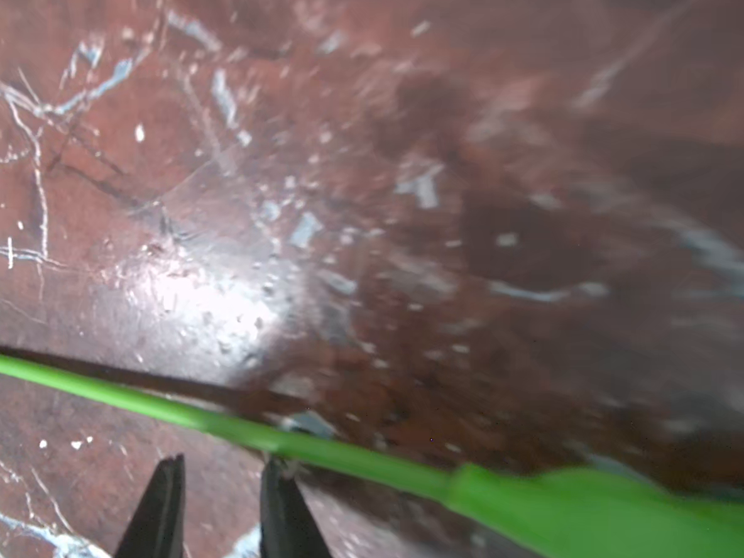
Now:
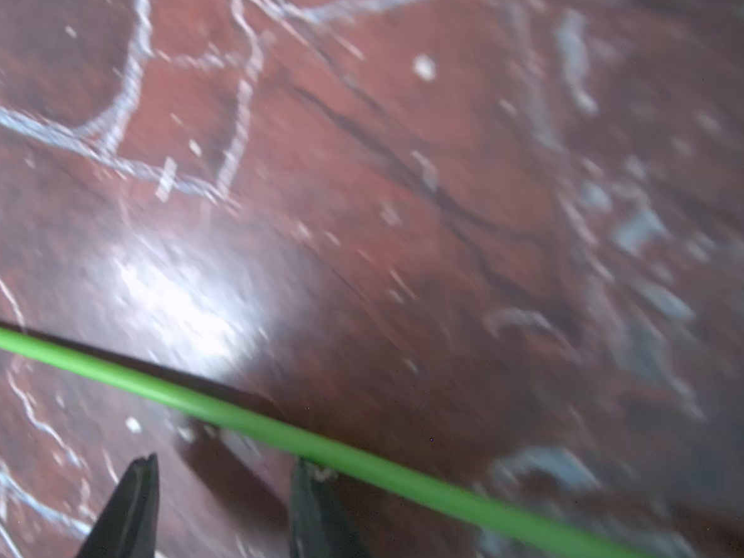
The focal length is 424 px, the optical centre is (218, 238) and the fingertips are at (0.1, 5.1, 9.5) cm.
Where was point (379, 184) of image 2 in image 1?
[138, 229]
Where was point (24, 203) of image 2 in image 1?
out of view
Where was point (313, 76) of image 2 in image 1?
[75, 156]
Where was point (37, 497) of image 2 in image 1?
[1, 512]
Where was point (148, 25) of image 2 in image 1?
out of view
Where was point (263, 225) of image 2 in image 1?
[77, 275]
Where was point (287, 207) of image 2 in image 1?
[87, 258]
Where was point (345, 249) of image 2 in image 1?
[131, 284]
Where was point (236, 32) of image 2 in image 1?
[20, 132]
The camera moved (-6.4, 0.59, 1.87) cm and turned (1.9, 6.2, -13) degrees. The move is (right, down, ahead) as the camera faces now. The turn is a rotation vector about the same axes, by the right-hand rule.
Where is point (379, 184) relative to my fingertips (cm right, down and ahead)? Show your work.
Match in image 1: (138, 229)
Lens distortion: small
With the camera's turn undone = (138, 229) rotated by (-1.9, -6.2, 13) degrees = (92, 219)
Parallax in x = 92 − 379 = -287 px
Pixels from centre = 92 − 218 = -126 px
Depth = (focal length × move right − pixels from centre × move ahead) / parallax = (424 × (-6.4) − (-126) × 1.87) / (-287) = (-2713.6 − (-235.62)) / (-287) = -2477.98 / (-287) = 8.6 cm
Right of the camera = (x − centre x) × depth / focal length = (379 − 218) × 8.6 / 424 = 3.3 cm
Down from the camera = (y − centre y) × depth / focal length = (184 − 238) × 8.6 / 424 = -1.1 cm
From the fingertips = (right, down, depth) − fingertips = (3.3, -1.1, 8.6) − (0.1, 5.1, 9.5) = (3.2, -6.2, -0.9) cm
Between the fingers? no
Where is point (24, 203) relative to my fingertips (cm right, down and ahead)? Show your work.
Match in image 1: out of view, so can't triangulate
Estimated depth ≈ 11.9 cm
Right of the camera = (x − centre x) × depth / focal length = (24 − 218) × 11.9 / 424 = -5.4 cm
Down from the camera = (y − centre y) × depth / focal length = (203 − 238) × 11.9 / 424 = -1.0 cm
From the fingertips = (right, down, depth) − fingertips = (-5.4, -1.0, 11.9) − (0.1, 5.1, 9.5) = (-5.5, -6.1, 2.4) cm
Between the fingers? no
